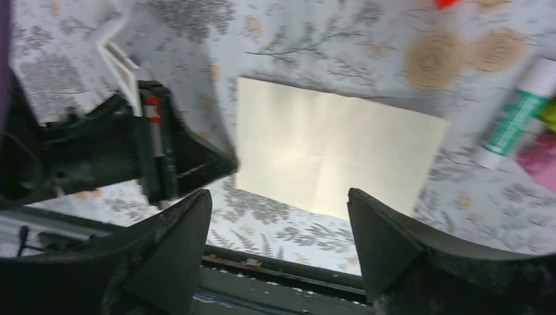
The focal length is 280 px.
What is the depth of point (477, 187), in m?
0.247
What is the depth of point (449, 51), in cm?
21.4
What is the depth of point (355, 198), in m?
0.140
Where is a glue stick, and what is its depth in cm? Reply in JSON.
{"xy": [536, 88], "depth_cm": 19.3}
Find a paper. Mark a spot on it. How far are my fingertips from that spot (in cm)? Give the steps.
Where the fingertips would meet: pixel (279, 195), depth ≈ 14.9 cm
Paper: pixel (325, 142), depth ≈ 27.6 cm
Ahead = object depth - fingertip depth = 27.6 - 14.9 = 12.7 cm
Right of the fingertips ≈ 4.4 cm
Down from the fingertips ≈ -3.6 cm
Straight-line distance = √(ahead² + right² + down²) = √(12.7² + 4.4² + (-3.6)²) = 13.9 cm
